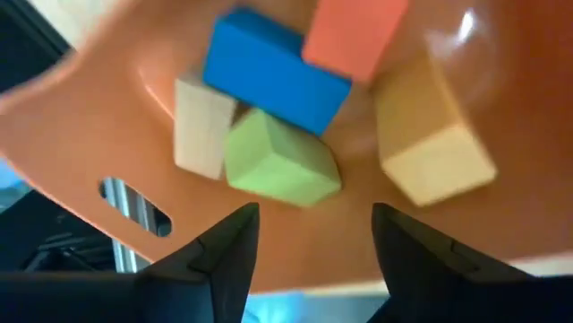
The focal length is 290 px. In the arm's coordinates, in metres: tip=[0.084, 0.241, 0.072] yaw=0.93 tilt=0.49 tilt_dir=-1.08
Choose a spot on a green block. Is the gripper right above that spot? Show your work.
Green block: at (279, 161)
Spot straight below the gripper: (337, 103)
Offset right in the image ~ -0.021 m
Offset up in the image ~ -0.005 m
Image right, in the arm's axes = (cos(yaw), sin(yaw)) = (cos(0.93), sin(0.93)) = (0.598, 0.802)
Image up, in the arm's axes = (-sin(yaw), cos(yaw)) = (-0.802, 0.598)
Move = offset right * image right + offset up * image up = -0.021 * (0.598, 0.802) + (-0.005) * (-0.802, 0.598) = (-0.009, -0.020) m
Target = tip + move = (0.084, 0.241) + (-0.009, -0.020) = (0.075, 0.221) m
Length of the move = sqrt((-0.009)**2 + (-0.020)**2) = 0.022 m
Lined up (within 0.02 m)? 0.022 >= 0.02, so no
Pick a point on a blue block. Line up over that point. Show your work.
Blue block: at (257, 70)
Spot straight below the gripper: (337, 103)
Offset right in the image ~ -0.034 m
Offset up in the image ~ 0.031 m
Image right, in the arm's axes = (cos(yaw), sin(yaw)) = (cos(0.93), sin(0.93)) = (0.598, 0.802)
Image up, in the arm's axes = (-sin(yaw), cos(yaw)) = (-0.802, 0.598)
Move = offset right * image right + offset up * image up = -0.034 * (0.598, 0.802) + 0.031 * (-0.802, 0.598) = (-0.045, -0.009) m
Target = tip + move = (0.084, 0.241) + (-0.045, -0.009) = (0.039, 0.232) m
Length of the move = sqrt((-0.045)**2 + (-0.009)**2) = 0.046 m
Lined up before the move (within 0.02 m)? 0.046 >= 0.02, so no
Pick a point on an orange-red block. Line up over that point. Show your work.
Orange-red block: at (354, 25)
Spot straight below the gripper: (337, 103)
Offset right in the image ~ 0.003 m
Offset up in the image ~ 0.053 m
Image right, in the arm's axes = (cos(yaw), sin(yaw)) = (cos(0.93), sin(0.93)) = (0.598, 0.802)
Image up, in the arm's axes = (-sin(yaw), cos(yaw)) = (-0.802, 0.598)
Move = offset right * image right + offset up * image up = 0.003 * (0.598, 0.802) + 0.053 * (-0.802, 0.598) = (-0.041, 0.034) m
Target = tip + move = (0.084, 0.241) + (-0.041, 0.034) = (0.043, 0.275) m
Length of the move = sqrt((-0.041)**2 + 0.034**2) = 0.053 m
Lined up before the move (within 0.02 m)? 0.053 >= 0.02, so no
